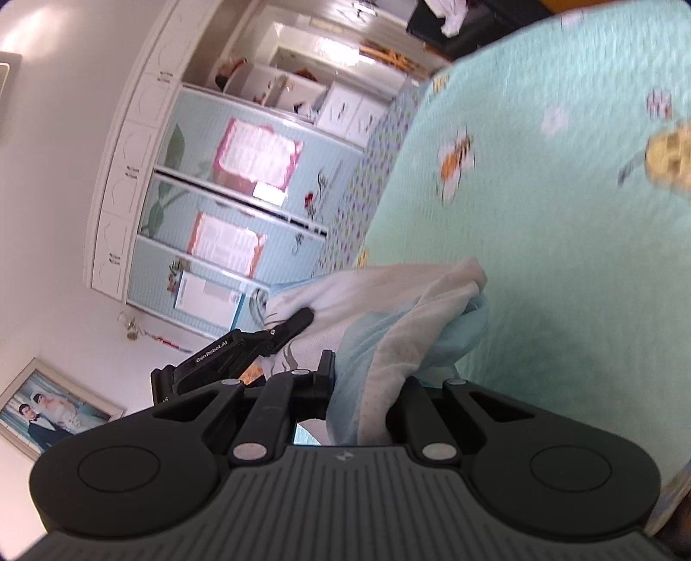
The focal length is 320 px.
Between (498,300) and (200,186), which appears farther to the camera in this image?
(200,186)

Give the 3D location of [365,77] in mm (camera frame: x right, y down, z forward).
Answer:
(263, -3045, 4089)

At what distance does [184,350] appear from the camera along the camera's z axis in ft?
8.248

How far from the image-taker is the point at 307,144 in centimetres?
233.4

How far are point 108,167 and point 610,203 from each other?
3171 millimetres

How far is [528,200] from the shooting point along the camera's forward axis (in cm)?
33.4

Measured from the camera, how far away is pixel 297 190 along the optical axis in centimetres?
247.7

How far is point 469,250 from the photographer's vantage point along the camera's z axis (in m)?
0.433

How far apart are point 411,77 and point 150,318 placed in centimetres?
439.6

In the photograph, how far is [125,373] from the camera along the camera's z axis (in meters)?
1.987

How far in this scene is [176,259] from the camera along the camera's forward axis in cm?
258.0

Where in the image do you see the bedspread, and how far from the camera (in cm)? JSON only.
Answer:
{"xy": [562, 216], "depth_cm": 27.5}

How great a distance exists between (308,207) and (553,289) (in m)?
2.408

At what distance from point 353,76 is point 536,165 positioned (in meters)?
4.740

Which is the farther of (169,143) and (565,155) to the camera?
(169,143)

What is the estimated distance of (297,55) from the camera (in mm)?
3869

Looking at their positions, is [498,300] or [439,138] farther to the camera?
[439,138]

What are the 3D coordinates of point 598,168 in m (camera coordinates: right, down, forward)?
(0.247, -0.112, 0.231)
